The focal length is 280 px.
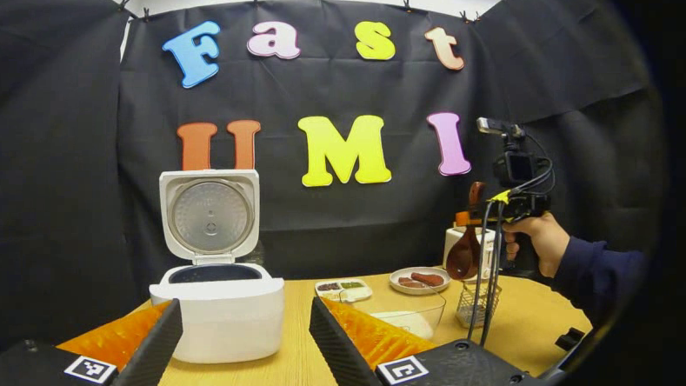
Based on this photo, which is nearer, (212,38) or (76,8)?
(76,8)

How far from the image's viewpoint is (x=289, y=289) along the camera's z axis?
762 mm

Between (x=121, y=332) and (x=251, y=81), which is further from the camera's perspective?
(x=251, y=81)

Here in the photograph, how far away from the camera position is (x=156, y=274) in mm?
816

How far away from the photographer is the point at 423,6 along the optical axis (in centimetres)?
115.1

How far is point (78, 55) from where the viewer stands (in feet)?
1.662

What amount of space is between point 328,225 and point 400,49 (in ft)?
3.012

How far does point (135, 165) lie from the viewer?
0.794m

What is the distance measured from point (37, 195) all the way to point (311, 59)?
1127mm

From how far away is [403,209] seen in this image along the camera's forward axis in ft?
3.454

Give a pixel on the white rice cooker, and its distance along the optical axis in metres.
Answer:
(217, 311), 0.335 metres

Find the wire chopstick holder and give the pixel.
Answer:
(472, 302)

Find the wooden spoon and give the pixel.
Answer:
[464,255]

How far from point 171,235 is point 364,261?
702mm

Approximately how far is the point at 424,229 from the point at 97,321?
1.262 m

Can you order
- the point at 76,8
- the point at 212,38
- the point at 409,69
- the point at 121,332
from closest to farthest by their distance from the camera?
the point at 121,332
the point at 76,8
the point at 212,38
the point at 409,69

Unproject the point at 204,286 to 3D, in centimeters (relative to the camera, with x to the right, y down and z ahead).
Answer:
(-20.0, 16.7, 36.3)

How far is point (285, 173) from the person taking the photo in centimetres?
96.7

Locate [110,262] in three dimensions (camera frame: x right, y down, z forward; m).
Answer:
(-0.778, 0.298, 0.688)

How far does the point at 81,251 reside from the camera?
56.4 centimetres
